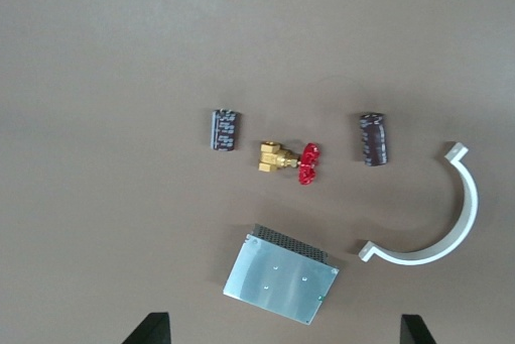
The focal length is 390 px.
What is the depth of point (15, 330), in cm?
58.8
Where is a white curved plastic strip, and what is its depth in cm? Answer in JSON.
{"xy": [439, 249], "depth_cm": 52.9}
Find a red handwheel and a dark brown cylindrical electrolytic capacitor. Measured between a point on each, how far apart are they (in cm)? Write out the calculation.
Red handwheel: at (311, 152), depth: about 46.8 cm
Dark brown cylindrical electrolytic capacitor: at (372, 122), depth: about 46.9 cm
Offset across the image: about 8.1 cm
Depth offset = 46.9 - 46.8 = 0.1 cm
Straight-line distance = sqrt(offset across the image^2 + depth offset^2) = sqrt(8.1^2 + 0.1^2) = 8.1 cm
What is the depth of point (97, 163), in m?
0.508
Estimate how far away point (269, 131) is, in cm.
49.7
